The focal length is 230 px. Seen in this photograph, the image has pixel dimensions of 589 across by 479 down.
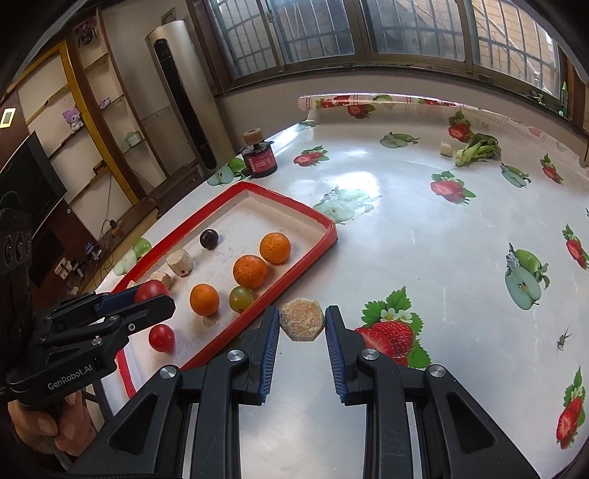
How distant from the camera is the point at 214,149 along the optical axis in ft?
5.746

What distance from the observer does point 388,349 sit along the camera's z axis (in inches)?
6.74

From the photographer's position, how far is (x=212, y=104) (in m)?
1.532

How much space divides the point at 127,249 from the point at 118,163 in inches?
29.83

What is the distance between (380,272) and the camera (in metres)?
0.223

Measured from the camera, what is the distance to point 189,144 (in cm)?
181.4

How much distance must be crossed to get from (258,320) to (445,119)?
0.571 metres

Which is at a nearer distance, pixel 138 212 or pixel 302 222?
pixel 302 222

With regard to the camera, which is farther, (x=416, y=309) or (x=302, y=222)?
(x=302, y=222)

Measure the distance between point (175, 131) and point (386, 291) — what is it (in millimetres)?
2262

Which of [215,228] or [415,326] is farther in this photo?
[215,228]

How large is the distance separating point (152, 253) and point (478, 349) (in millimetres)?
425

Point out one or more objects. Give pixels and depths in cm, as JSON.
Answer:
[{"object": "green grape", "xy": [241, 299], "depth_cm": 21.4}, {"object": "table", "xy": [423, 240], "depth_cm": 23.4}, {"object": "small red tomato", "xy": [161, 337], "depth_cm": 19.6}]

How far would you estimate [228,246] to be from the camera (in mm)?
300

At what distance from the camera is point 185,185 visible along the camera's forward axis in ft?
4.508

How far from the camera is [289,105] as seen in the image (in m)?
1.405

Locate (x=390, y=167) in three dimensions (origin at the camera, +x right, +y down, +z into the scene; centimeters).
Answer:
(15.4, -14.8, 34.5)

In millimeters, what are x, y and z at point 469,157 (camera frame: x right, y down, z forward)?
(308, -175, 301)
